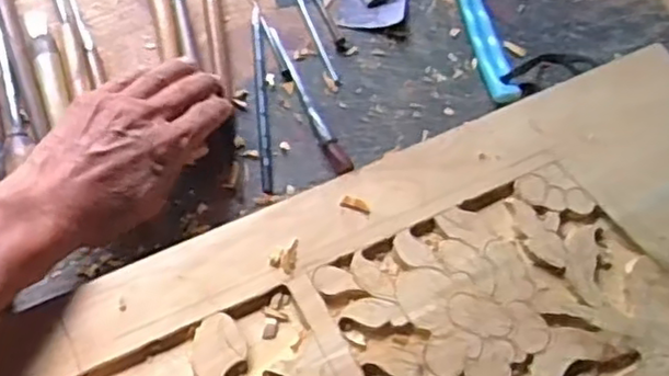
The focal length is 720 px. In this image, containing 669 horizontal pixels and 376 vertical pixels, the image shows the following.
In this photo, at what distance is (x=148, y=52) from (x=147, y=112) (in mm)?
138

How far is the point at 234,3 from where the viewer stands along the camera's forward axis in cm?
60.3

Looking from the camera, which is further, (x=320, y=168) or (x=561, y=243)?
(x=320, y=168)

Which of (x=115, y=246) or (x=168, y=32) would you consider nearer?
(x=115, y=246)

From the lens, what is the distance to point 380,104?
583 millimetres

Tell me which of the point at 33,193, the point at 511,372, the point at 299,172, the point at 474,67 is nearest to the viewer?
the point at 33,193

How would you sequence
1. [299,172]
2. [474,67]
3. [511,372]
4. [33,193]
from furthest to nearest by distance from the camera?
1. [474,67]
2. [299,172]
3. [511,372]
4. [33,193]

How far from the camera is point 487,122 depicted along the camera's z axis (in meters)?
0.522

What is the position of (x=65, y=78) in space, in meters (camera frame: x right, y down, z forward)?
(-0.210, -0.086, 0.533)

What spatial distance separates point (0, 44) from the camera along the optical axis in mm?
539

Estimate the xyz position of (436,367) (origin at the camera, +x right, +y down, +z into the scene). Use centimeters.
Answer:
(5.8, 10.7, 44.7)

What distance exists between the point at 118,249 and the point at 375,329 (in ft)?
0.616

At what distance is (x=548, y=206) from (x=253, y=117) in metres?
0.218

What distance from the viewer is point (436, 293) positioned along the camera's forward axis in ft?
1.532

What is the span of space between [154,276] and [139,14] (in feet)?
0.836

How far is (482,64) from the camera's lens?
1.980ft

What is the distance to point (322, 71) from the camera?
58.4 cm

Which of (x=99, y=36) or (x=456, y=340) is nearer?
(x=456, y=340)

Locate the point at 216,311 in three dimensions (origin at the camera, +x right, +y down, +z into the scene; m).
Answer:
(-0.074, 0.076, 0.437)

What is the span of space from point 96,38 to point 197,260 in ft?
0.771

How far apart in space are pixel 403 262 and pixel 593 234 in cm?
12.6

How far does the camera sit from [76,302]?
1.388 feet

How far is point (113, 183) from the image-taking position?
0.439 meters
